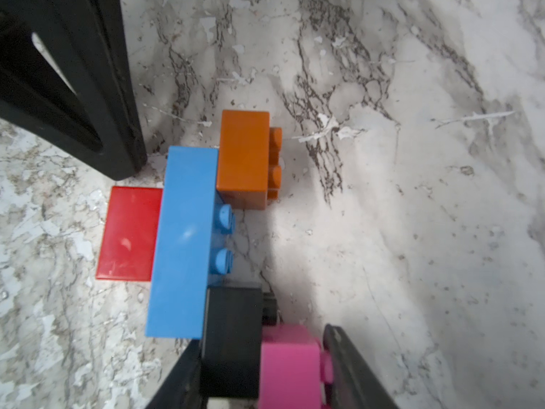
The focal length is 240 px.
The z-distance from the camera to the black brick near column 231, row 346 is 8 cm.
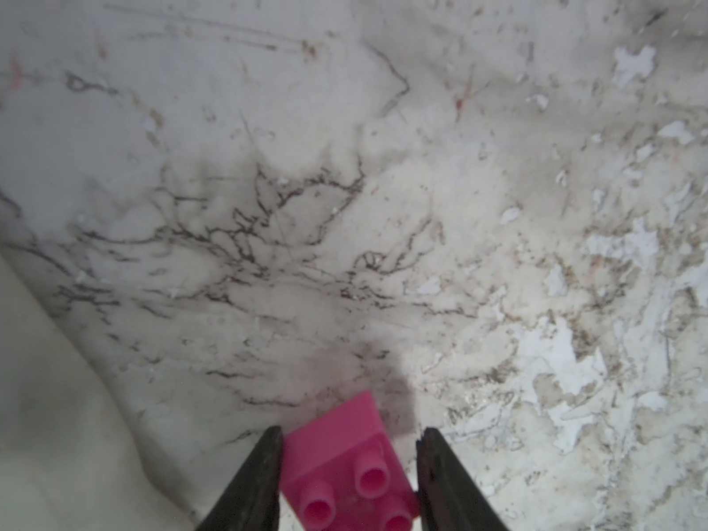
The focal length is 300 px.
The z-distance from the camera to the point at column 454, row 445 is 11 cm.
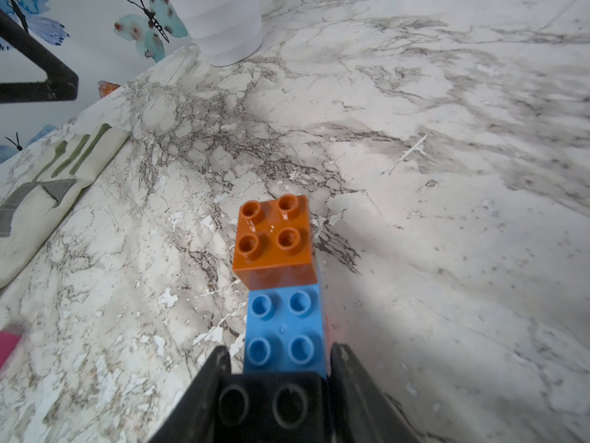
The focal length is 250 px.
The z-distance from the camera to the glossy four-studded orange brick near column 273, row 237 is 9 cm.
